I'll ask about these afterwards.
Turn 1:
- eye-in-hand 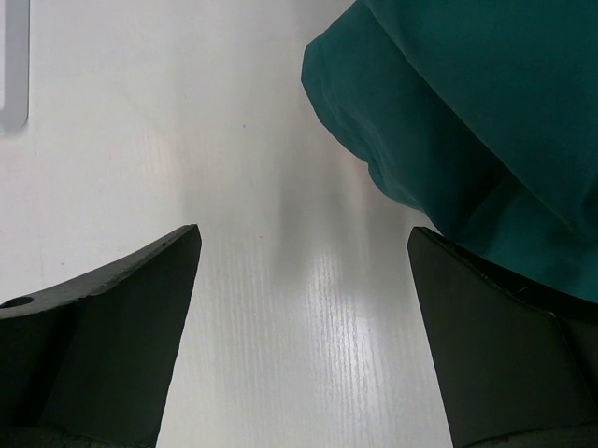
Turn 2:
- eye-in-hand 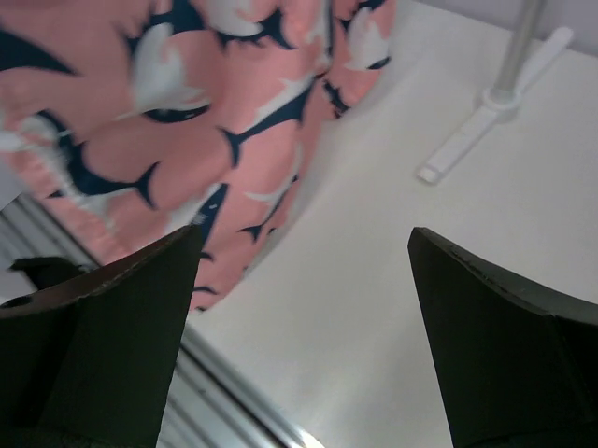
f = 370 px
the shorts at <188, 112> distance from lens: 12.5 inches
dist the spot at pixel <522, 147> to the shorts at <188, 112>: 19.4 inches
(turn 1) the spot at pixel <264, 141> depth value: 10.9 inches
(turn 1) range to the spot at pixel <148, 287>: 3.9 inches
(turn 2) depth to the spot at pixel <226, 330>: 18.8 inches
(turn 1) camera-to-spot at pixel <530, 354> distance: 2.7 inches
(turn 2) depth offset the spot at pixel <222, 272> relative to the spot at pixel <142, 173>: 5.0 inches
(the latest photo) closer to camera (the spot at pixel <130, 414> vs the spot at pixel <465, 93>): The spot at pixel <130, 414>
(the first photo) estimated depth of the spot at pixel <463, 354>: 4.0 inches
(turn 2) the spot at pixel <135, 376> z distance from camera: 3.7 inches
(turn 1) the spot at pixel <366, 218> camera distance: 10.3 inches
